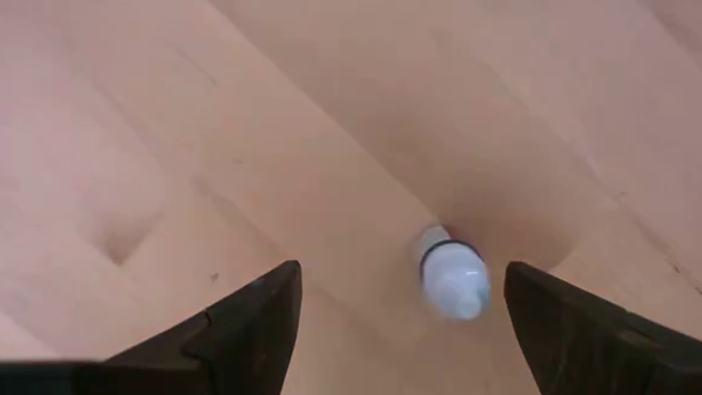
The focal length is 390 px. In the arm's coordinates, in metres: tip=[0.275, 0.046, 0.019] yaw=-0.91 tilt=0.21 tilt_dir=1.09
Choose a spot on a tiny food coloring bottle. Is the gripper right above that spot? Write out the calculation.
Tiny food coloring bottle: at (451, 278)
Going straight down, the gripper lands at: (411, 251)
Error right in the image ≈ 0.010 m
Error up in the image ≈ 0.002 m
Image right, in the arm's axes = (cos(yaw), sin(yaw)) = (cos(-0.91), sin(-0.91)) = (0.614, -0.790)
Image up, in the arm's axes = (-sin(yaw), cos(yaw)) = (0.790, 0.614)
Move = error right × image right + error up × image up = 0.010 × (0.614, -0.790) + 0.002 × (0.790, 0.614) = (0.008, -0.007) m
Goal = tip + move = (0.275, 0.046) + (0.008, -0.007) = (0.283, 0.039) m
Distance to move = √(0.008² + (-0.007)²) = 0.011 m
Lined up (within 0.02 m)? 0.011 < 0.02, so yes
